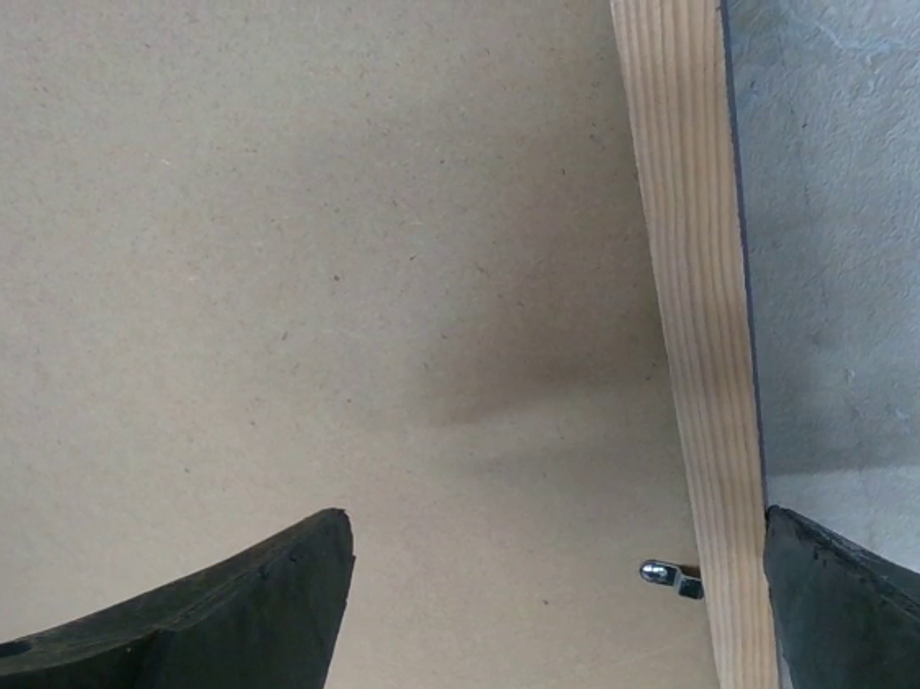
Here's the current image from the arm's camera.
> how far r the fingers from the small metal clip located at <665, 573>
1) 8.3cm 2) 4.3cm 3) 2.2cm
2
